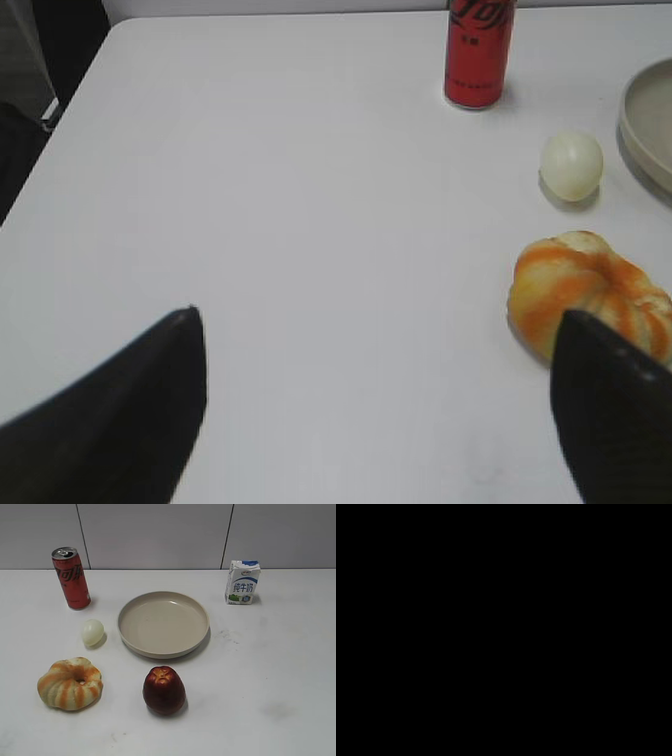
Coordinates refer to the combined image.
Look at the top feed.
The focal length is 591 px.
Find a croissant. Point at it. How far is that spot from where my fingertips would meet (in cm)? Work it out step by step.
Where the fingertips would meet: pixel (378, 357), depth: about 12.0 cm
Croissant: pixel (594, 295), depth: about 35.9 cm
Ahead = object depth - fingertip depth = 35.9 - 12.0 = 23.9 cm
Right of the fingertips: about 13.4 cm
Down from the fingertips: about 2.7 cm
Total distance = sqrt(ahead^2 + right^2 + down^2) = sqrt(23.9^2 + 13.4^2 + 2.7^2) = 27.5 cm
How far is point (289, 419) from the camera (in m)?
0.361
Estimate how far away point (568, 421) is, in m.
0.110
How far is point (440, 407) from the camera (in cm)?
36.3
